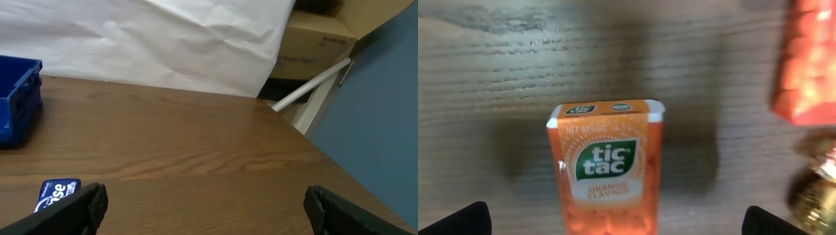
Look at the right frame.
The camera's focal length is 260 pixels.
Depth of the orange mint box @ [607, 177] from the viewer?
1) 1.0 centimeters
2) 9.0 centimeters
3) 2.0 centimeters
4) 4.3 centimeters

2) 9.0 centimeters

What distance is the wooden table @ [455, 100] from the camera at?
1) 15.9 centimeters
2) 9.1 centimeters

2) 9.1 centimeters

Based on this photo, what's the distance between the gold-wrapped candy @ [823, 184] and the wooden table @ [455, 100]?
1) 9.4 centimeters
2) 14.7 centimeters

2) 14.7 centimeters

Which one is farther, camera-wise: point [646, 155] or the gold-wrapped candy @ [823, 184]?
1) the gold-wrapped candy @ [823, 184]
2) point [646, 155]

1) the gold-wrapped candy @ [823, 184]

Along the viewing direction, how far away is point [569, 47]?
1) 8.9 centimeters
2) 13.7 centimeters

1) 8.9 centimeters

Camera-wise, point [525, 210] or point [627, 25], which is closer?
1) point [627, 25]
2) point [525, 210]

1) point [627, 25]

